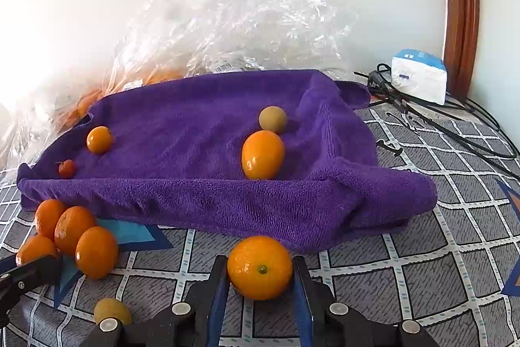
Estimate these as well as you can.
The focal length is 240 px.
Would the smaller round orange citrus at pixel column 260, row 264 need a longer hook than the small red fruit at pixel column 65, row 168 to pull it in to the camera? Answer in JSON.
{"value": "no"}

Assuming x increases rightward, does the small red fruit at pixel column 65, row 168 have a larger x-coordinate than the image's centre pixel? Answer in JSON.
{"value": "no"}

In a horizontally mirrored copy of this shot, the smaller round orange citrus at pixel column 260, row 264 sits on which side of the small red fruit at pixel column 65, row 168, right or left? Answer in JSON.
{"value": "left"}

